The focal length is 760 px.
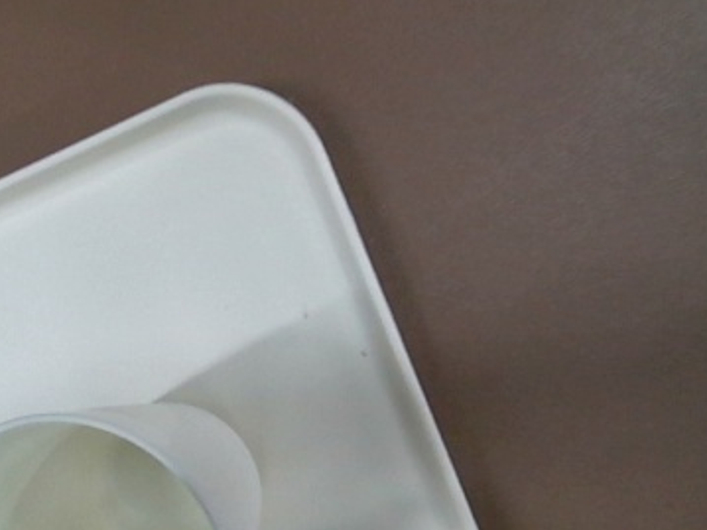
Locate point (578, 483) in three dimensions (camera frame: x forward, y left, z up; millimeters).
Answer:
(234, -67, -66)

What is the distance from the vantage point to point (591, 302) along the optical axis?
23.5 cm

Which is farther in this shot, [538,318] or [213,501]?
[538,318]

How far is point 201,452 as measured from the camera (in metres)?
0.198

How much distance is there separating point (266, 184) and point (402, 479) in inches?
3.96

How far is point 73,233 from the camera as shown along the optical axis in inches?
9.58

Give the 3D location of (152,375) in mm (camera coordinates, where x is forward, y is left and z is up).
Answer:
(241, 65, -36)

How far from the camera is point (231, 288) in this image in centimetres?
23.9

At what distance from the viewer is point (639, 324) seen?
23.4 centimetres

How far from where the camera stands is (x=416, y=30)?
24.1 centimetres

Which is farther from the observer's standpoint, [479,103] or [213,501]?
[479,103]

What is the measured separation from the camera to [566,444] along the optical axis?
0.769ft

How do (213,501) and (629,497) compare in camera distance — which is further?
(629,497)

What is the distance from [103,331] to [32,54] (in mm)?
97

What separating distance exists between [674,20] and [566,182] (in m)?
0.057

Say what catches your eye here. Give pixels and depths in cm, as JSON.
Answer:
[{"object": "tray", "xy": [140, 243], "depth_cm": 24.2}]

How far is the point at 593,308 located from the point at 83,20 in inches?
7.38

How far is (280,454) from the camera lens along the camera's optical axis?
0.237 metres
